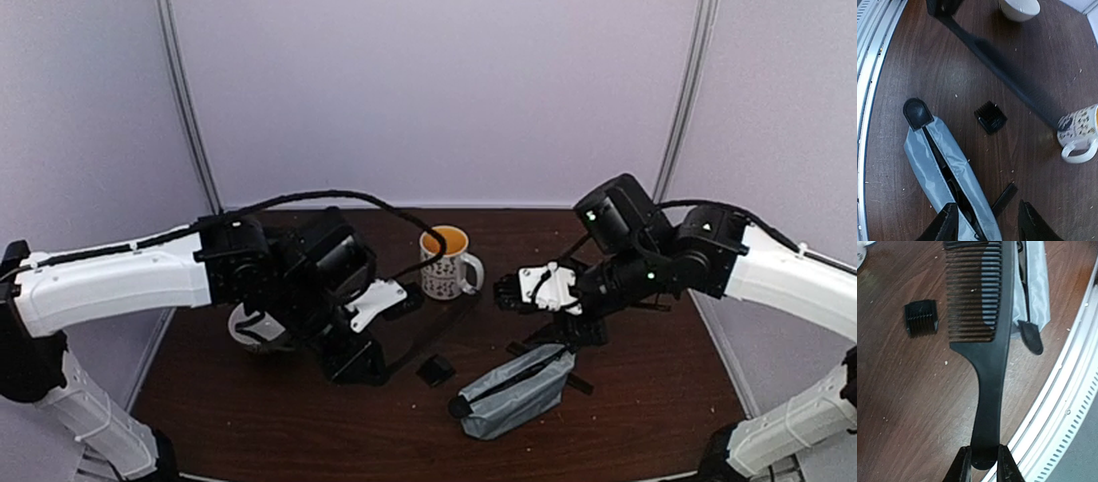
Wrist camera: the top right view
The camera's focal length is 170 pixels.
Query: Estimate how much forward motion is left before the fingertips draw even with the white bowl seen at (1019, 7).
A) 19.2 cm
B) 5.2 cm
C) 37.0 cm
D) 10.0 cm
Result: C
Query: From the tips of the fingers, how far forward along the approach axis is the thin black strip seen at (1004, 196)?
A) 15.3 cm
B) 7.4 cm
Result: A
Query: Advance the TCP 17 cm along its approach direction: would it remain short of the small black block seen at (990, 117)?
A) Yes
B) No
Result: A
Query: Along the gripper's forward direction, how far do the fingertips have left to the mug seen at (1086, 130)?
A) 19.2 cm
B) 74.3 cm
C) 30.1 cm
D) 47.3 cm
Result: A
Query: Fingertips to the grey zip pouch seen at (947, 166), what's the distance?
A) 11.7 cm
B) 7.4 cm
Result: A
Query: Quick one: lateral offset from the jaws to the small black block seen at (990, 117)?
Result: right: 0.7 cm
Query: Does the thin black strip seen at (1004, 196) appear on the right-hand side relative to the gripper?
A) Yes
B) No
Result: A
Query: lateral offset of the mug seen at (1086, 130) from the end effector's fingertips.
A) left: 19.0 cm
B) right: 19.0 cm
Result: B
